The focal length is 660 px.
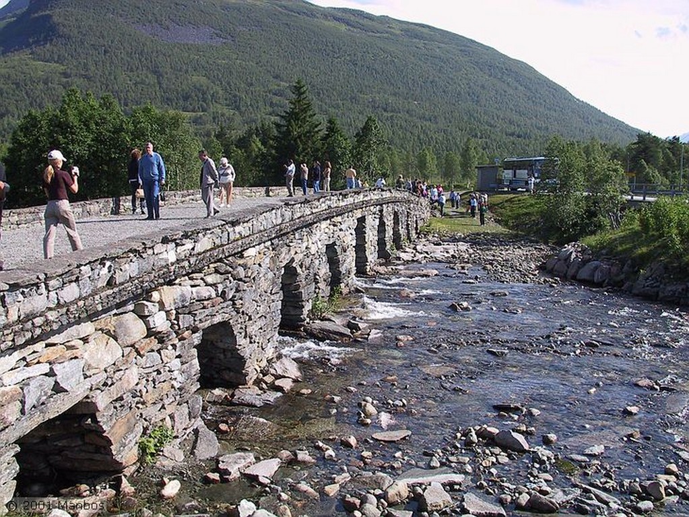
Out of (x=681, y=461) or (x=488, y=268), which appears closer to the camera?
(x=681, y=461)

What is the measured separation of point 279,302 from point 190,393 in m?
5.05

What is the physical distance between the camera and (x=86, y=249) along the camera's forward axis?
32.5 ft

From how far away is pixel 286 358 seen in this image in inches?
636

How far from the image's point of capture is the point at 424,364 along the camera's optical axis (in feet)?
54.4

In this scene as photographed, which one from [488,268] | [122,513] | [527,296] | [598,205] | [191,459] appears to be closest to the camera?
[122,513]

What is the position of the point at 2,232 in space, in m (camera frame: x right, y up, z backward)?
(-8.45, 0.65, -16.35)

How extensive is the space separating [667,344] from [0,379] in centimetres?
1738

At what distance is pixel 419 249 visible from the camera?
3847 cm

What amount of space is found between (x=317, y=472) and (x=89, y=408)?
146 inches

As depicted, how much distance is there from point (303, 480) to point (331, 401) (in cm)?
355

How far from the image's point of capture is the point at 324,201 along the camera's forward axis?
22.4 m

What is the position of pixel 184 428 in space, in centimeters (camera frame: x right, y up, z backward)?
(-278, -296, -1153)

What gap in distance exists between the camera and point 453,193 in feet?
231

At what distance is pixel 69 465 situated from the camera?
9.92m

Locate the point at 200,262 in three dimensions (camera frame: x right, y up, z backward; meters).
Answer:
(-2.72, -0.08, -12.49)

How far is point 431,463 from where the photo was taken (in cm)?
1106

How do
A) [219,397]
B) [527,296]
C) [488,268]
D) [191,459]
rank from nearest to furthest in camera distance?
1. [191,459]
2. [219,397]
3. [527,296]
4. [488,268]

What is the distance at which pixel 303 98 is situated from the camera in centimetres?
6581

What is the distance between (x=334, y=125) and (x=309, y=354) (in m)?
55.5

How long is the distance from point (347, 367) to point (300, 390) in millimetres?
2021

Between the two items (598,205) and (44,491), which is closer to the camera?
(44,491)

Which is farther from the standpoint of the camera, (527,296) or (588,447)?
(527,296)
